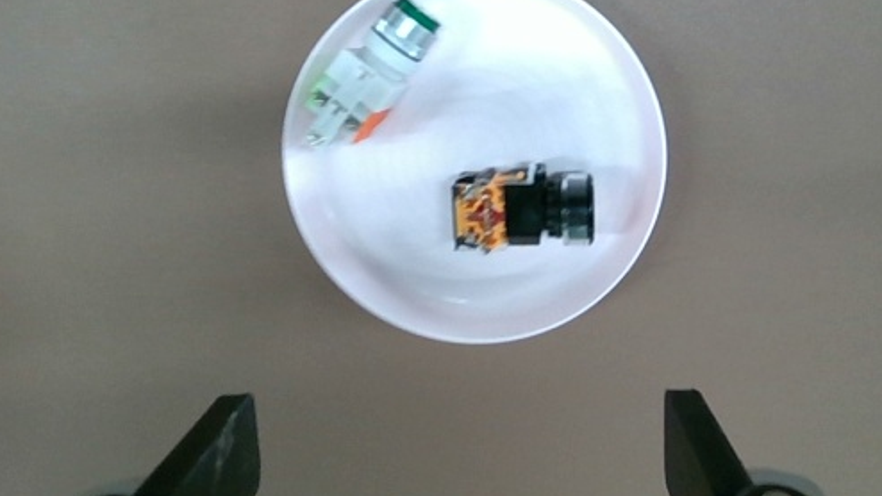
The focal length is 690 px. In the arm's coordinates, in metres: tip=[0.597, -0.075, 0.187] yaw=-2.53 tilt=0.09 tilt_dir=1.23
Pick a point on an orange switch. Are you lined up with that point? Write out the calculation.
Orange switch: at (520, 211)
Spot straight below the gripper: (505, 220)
Offset right in the picture ≈ 0.008 m
Offset up in the picture ≈ 0.004 m
Picture right, in the arm's axes = (cos(yaw), sin(yaw)) = (cos(-2.53), sin(-2.53)) = (-0.819, -0.574)
Picture up, in the arm's axes = (-sin(yaw), cos(yaw)) = (0.574, -0.819)
Move = offset right × picture right + offset up × picture up = 0.008 × (-0.819, -0.574) + 0.004 × (0.574, -0.819) = (-0.004, -0.008) m
Goal = tip + move = (0.597, -0.075) + (-0.004, -0.008) = (0.593, -0.083) m
Length of the move = √((-0.004)² + (-0.008)²) = 0.009 m
Lined up (within 0.02 m)? 0.009 < 0.02, so yes
